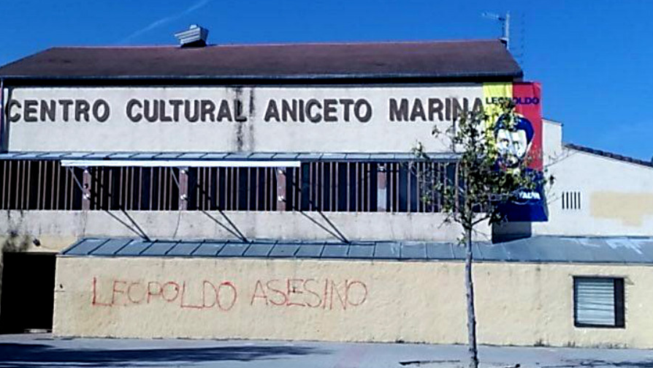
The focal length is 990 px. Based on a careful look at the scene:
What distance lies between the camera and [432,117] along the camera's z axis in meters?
30.8

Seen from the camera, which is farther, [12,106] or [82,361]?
[12,106]

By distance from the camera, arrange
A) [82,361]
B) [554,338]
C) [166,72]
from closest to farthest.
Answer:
[82,361] → [554,338] → [166,72]

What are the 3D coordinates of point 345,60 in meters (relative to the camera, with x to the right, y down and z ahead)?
(0.64, -4.12, 33.17)

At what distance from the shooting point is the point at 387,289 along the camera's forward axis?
27.4 meters

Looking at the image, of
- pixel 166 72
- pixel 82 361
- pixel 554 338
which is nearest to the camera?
pixel 82 361

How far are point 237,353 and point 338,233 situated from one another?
25.7 feet

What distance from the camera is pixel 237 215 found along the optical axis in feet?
99.3

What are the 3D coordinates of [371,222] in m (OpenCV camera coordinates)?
(1.34, 1.16, 29.87)

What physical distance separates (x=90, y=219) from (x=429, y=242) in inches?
409

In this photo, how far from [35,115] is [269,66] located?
7.70 m

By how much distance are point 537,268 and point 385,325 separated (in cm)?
441

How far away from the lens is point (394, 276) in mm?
27393

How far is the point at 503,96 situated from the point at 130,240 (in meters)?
12.1

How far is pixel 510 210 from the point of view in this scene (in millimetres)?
30219

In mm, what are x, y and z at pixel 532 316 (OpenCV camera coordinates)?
(5541, 3567, 27069)

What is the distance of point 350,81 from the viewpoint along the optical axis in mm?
31036

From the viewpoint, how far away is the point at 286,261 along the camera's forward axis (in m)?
27.6

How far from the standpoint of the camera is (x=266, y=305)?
27682 millimetres

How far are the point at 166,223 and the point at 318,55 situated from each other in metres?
8.17

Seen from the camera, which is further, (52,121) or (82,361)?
(52,121)

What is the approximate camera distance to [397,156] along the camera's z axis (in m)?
30.2
